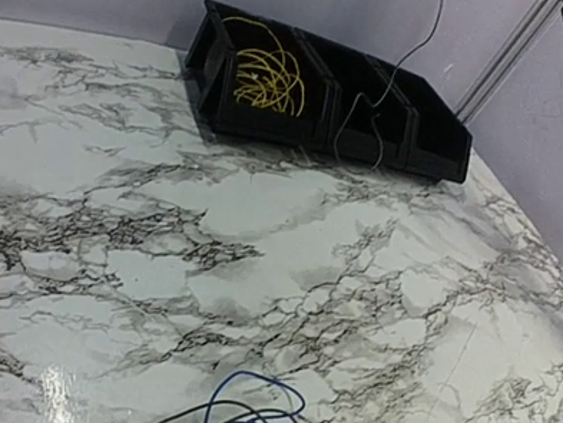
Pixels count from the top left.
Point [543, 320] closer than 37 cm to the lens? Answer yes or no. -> no
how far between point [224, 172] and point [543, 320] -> Straight-line distance, point [224, 172] to point [543, 320]: 42.2 cm.
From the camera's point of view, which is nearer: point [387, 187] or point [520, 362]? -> Depth-wise, of point [387, 187] and point [520, 362], the nearer is point [520, 362].
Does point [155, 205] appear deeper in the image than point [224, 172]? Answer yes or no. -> no
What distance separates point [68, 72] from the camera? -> Point [68, 72] is at a depth of 43.1 cm.
